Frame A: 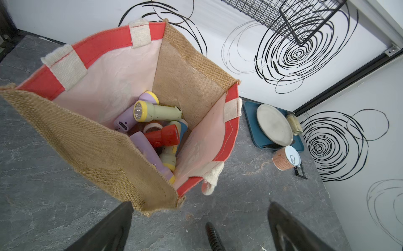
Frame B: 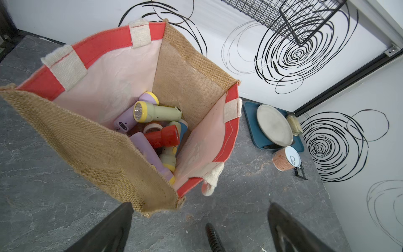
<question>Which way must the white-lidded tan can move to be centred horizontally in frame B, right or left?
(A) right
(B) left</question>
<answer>B</answer>
